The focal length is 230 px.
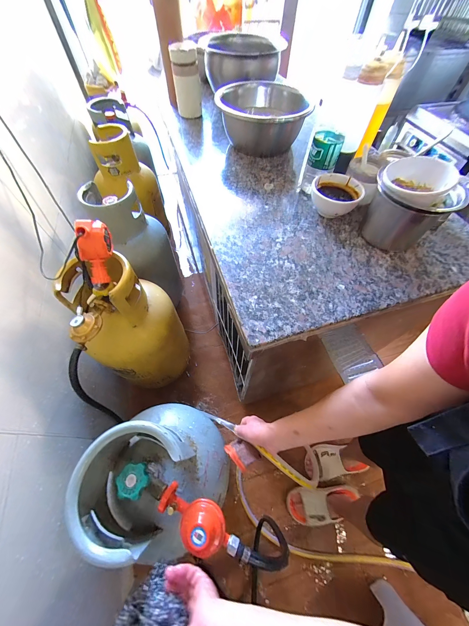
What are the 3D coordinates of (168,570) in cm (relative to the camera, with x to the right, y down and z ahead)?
(-10.1, 39.3, 34.4)

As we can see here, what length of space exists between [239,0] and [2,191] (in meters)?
1.227

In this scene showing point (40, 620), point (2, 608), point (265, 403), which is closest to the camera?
point (2, 608)

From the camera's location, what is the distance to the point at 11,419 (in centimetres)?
45.7

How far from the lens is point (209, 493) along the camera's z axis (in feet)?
1.646

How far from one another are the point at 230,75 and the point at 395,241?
79.2cm

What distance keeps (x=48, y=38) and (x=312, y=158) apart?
1.835m

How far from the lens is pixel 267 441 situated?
44.3 cm

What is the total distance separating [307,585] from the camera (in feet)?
2.410

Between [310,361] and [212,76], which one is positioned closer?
[212,76]

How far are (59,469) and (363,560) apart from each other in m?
1.015

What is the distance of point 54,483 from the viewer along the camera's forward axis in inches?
20.80

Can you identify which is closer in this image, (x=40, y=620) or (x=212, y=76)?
(x=40, y=620)

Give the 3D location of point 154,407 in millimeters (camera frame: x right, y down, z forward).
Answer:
(-216, 255, 607)

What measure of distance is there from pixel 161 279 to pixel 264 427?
46.87 inches

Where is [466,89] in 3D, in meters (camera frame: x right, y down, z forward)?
(1.586, -1.528, 1.541)

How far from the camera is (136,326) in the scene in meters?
0.677

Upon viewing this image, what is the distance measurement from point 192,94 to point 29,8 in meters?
1.374

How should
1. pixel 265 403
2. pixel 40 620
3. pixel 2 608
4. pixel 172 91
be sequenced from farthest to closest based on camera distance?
pixel 265 403 > pixel 172 91 > pixel 40 620 > pixel 2 608

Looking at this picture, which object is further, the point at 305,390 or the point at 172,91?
the point at 305,390

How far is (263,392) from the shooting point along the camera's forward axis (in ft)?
3.624

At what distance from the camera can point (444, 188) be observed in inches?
16.40

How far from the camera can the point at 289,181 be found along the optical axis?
2.027 ft
